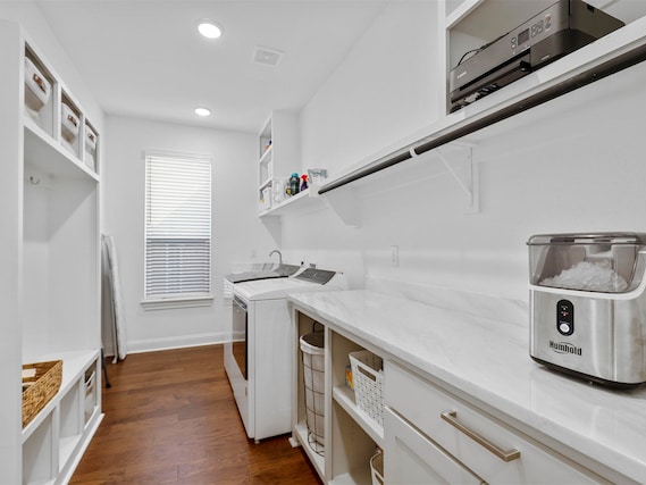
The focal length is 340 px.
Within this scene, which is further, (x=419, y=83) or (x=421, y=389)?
(x=419, y=83)

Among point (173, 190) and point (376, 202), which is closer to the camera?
point (376, 202)

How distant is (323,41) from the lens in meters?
2.44

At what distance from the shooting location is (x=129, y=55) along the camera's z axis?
2.59m

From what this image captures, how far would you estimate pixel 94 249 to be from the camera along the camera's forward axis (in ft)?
7.21

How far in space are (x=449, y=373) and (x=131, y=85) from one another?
3508 millimetres

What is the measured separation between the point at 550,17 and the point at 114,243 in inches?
159

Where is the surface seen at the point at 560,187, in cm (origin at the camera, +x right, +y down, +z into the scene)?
(77, -18, 108)

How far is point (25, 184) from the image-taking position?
1976 mm

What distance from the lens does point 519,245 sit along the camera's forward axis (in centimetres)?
122

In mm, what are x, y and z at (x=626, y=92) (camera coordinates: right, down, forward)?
(829, -409, 909)

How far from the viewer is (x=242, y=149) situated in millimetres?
4291

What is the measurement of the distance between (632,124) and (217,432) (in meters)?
2.49

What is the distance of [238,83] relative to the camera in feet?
9.93

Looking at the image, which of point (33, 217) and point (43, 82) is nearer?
point (43, 82)

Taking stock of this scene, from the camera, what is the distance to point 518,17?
1.09m

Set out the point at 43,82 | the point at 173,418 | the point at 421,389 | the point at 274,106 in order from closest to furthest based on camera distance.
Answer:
the point at 421,389 < the point at 43,82 < the point at 173,418 < the point at 274,106

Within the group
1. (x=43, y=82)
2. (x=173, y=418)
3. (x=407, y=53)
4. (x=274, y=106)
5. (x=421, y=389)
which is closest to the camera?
(x=421, y=389)

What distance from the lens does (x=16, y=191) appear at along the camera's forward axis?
4.00 ft

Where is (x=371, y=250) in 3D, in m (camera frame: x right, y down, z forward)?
(0.32, 0.05, 2.18)

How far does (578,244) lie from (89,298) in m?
2.56

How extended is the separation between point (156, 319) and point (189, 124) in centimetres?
231

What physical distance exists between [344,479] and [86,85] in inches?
144
